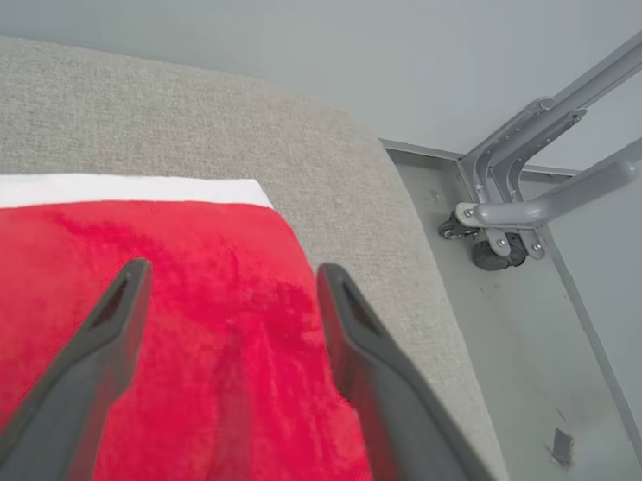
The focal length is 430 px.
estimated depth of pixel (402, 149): 0.78 metres
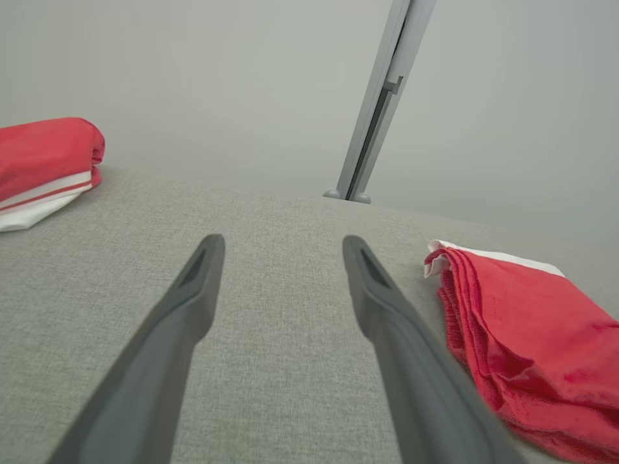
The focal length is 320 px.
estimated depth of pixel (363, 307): 0.09 metres
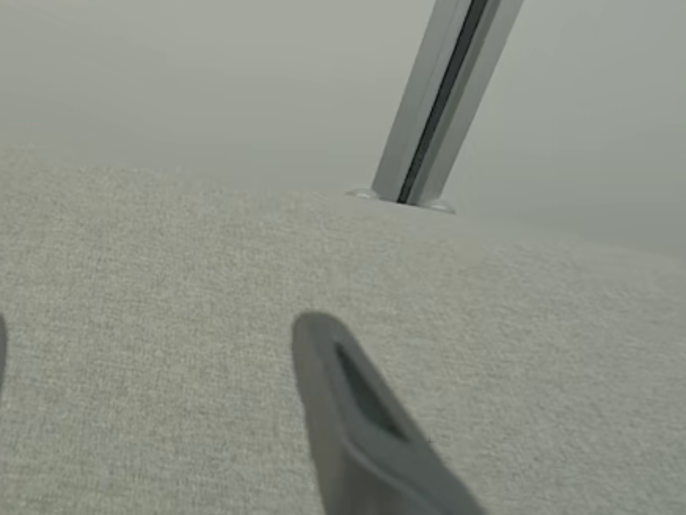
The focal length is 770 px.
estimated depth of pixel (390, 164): 0.76 metres
